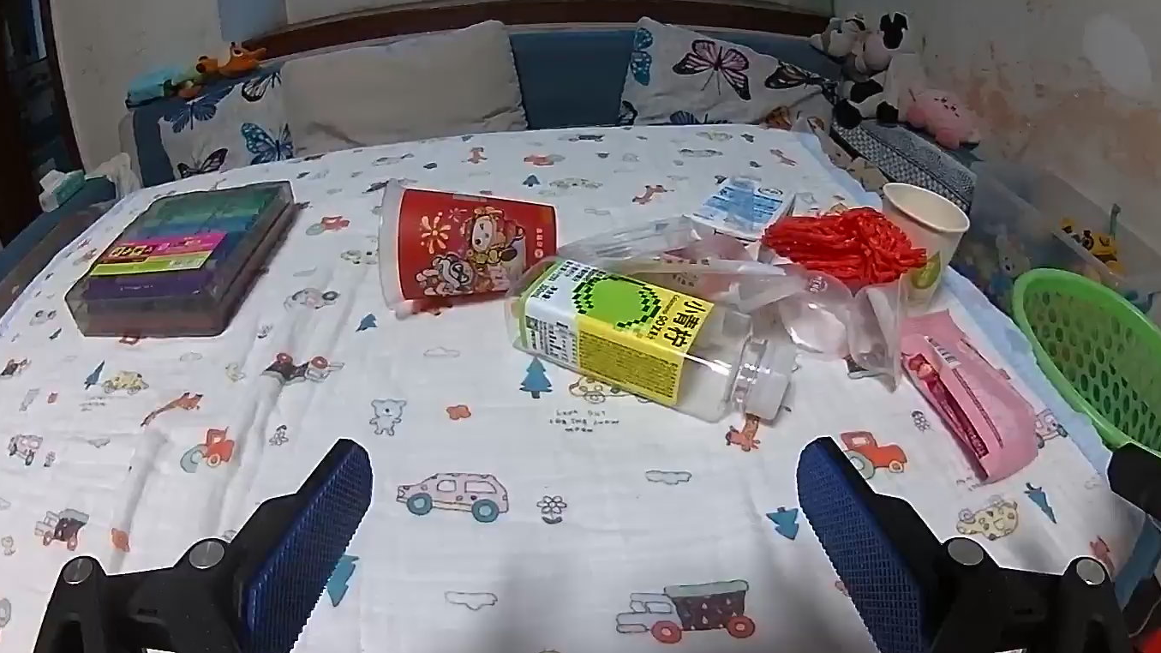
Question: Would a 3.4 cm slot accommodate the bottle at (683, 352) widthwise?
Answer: no

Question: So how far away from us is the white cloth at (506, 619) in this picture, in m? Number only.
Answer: 0.187

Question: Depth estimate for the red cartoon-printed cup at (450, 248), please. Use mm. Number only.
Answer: 329

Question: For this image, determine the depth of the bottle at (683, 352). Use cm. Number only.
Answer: 26.0

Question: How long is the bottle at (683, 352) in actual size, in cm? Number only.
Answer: 15.8

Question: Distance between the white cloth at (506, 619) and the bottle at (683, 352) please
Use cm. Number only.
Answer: 15.2

